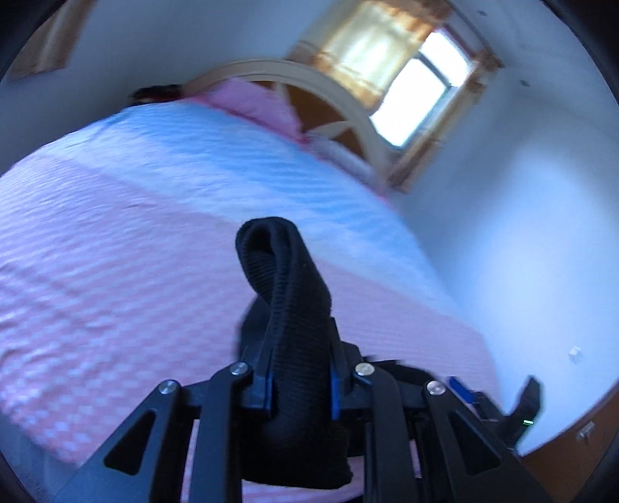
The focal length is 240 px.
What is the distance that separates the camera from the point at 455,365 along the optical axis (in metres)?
0.475

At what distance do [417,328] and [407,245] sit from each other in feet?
1.960

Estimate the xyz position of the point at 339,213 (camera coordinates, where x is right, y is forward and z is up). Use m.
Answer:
(0.119, 0.745, 0.166)

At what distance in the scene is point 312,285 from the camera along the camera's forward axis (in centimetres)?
12.0

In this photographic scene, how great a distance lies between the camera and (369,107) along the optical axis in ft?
5.046

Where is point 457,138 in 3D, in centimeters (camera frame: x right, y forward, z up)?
(147.1, 164.8, 120.0)

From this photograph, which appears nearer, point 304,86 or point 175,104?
point 175,104

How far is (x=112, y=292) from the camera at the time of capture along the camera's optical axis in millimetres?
189

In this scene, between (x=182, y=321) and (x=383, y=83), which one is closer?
(x=182, y=321)

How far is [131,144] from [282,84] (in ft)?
4.643

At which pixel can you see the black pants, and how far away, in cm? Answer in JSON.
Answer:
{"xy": [288, 302], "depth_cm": 11.0}

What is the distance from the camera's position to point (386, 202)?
4.949ft

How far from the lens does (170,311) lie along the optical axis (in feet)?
0.726

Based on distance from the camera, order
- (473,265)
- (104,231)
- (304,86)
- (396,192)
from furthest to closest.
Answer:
(396,192)
(473,265)
(304,86)
(104,231)

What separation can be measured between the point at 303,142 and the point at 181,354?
1.435 m

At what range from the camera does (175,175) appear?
0.395 metres

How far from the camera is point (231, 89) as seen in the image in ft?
3.345

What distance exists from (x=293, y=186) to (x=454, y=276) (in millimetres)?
1720
